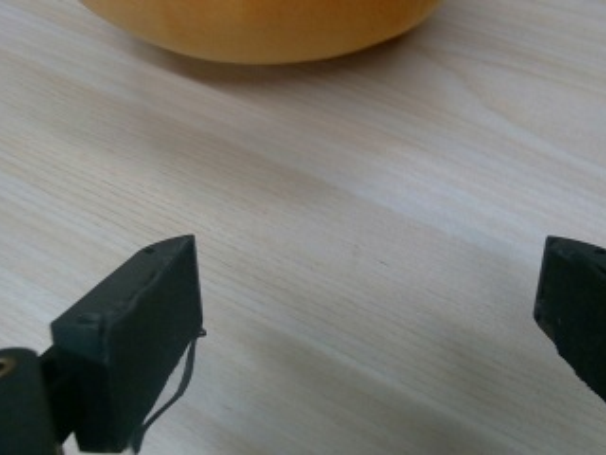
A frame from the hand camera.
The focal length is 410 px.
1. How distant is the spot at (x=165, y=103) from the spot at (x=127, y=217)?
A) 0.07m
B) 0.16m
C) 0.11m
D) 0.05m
D)
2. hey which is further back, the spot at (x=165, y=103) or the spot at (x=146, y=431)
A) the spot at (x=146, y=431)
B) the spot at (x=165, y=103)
B)
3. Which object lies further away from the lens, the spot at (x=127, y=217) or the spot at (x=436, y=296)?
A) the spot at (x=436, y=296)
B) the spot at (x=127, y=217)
B)
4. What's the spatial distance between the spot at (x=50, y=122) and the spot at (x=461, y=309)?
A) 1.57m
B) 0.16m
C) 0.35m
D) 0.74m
B)
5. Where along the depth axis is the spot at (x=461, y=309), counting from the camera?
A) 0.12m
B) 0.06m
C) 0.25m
A)
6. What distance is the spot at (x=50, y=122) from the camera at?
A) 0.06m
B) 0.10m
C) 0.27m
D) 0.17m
D)
